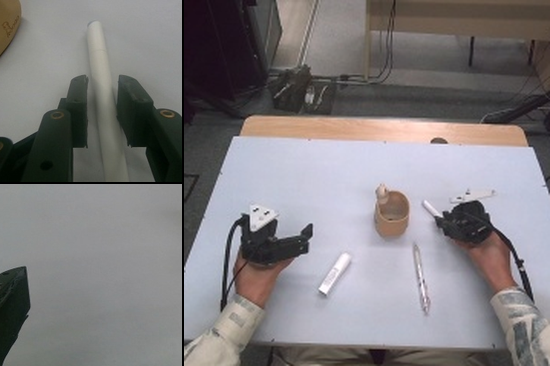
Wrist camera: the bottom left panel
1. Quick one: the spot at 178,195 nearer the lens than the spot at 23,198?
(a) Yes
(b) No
(b) No
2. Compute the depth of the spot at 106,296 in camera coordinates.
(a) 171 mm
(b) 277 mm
(a) 171 mm
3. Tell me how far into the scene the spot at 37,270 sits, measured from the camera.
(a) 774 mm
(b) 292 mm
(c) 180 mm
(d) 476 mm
(c) 180 mm
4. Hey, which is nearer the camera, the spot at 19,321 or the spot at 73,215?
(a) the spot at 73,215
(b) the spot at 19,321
(b) the spot at 19,321
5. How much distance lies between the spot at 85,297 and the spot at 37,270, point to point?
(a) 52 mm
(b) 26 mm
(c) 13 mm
(a) 52 mm
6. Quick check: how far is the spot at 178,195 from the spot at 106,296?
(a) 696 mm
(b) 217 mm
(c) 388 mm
(b) 217 mm
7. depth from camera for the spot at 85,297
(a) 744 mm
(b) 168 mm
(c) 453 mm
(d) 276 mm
(b) 168 mm
